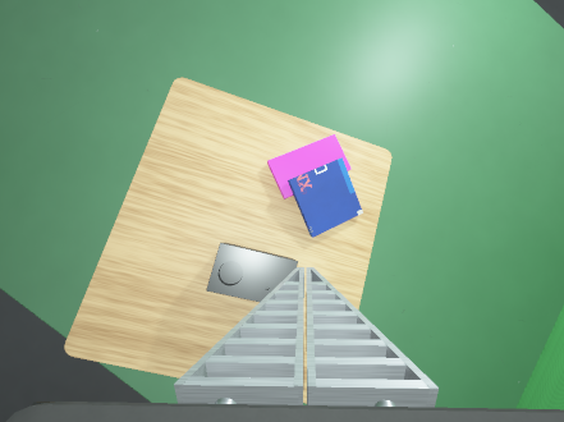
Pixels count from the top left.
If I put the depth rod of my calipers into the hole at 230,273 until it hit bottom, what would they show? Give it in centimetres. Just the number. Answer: 1.1
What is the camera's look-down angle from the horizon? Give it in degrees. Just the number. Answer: 81
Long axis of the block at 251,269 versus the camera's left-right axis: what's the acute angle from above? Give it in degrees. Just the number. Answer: 14
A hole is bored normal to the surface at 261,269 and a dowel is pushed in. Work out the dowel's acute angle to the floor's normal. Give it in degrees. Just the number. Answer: 0
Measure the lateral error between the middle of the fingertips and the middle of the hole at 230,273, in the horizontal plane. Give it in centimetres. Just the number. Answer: 5.2
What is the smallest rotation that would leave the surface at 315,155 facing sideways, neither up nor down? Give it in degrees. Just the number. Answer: 90
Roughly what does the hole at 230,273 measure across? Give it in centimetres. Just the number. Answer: 2.7
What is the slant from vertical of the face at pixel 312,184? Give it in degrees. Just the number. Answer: 79
